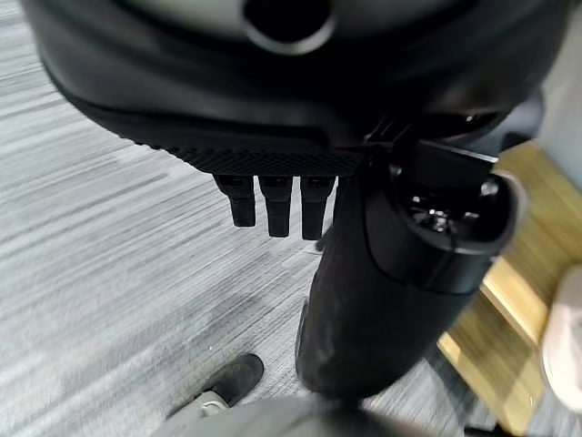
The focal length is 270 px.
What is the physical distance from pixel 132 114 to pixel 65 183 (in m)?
0.676

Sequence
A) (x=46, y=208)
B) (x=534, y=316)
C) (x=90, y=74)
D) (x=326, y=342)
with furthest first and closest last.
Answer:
1. (x=46, y=208)
2. (x=534, y=316)
3. (x=326, y=342)
4. (x=90, y=74)

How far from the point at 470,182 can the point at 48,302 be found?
2.132 ft

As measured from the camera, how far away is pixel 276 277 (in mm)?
609

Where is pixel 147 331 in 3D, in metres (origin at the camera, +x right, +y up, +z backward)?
(-0.285, -0.188, -0.504)

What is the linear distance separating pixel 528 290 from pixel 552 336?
72 millimetres

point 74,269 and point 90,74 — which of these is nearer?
point 90,74

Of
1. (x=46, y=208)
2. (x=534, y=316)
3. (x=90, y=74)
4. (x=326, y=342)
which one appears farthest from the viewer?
(x=46, y=208)

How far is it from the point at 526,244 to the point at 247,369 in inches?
21.35

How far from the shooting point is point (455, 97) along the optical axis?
0.170 ft

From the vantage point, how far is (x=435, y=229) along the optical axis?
59 millimetres

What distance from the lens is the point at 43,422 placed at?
41.8cm

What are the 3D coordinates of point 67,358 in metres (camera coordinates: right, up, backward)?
(-0.393, -0.216, -0.456)

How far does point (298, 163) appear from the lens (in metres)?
0.077

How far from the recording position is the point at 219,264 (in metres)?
0.584

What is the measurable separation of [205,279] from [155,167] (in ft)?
0.915

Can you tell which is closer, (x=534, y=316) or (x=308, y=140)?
(x=308, y=140)

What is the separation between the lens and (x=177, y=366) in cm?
49.7

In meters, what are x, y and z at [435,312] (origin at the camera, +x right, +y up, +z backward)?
(0.032, -0.020, -0.067)

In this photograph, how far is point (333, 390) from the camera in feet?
0.308

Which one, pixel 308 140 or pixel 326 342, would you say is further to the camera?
pixel 326 342

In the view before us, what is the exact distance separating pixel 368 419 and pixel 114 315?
55.0cm

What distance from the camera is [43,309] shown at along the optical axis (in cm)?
47.1
